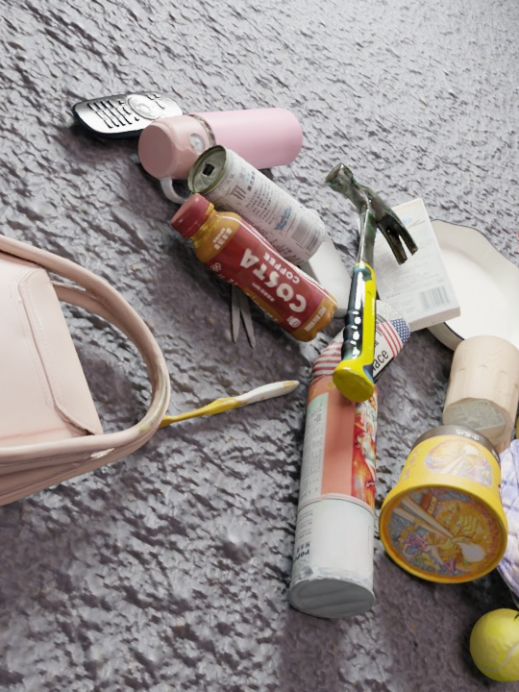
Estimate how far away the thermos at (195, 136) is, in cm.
93.2
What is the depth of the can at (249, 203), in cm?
88.7
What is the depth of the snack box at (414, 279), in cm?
103.1
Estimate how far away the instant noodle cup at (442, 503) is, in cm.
84.5
